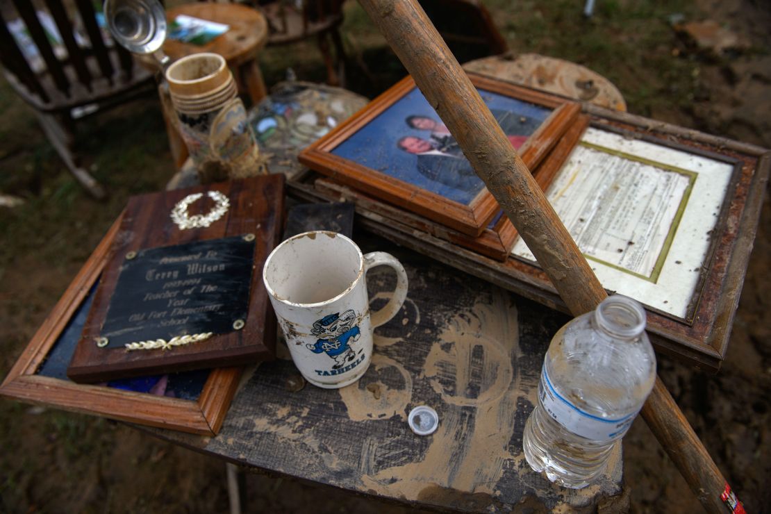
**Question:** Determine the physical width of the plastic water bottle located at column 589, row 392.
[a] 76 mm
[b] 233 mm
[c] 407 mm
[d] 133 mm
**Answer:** a

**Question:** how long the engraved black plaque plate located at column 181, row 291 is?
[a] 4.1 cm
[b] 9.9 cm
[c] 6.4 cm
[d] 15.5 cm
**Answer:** d

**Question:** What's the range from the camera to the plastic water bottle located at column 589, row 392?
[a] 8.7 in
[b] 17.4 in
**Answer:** b

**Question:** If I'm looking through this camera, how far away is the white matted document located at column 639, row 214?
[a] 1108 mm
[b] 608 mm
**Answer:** b

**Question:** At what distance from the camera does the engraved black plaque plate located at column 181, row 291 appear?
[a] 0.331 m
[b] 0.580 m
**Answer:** b

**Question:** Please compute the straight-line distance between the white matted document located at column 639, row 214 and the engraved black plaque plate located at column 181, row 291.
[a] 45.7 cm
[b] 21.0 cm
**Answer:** a

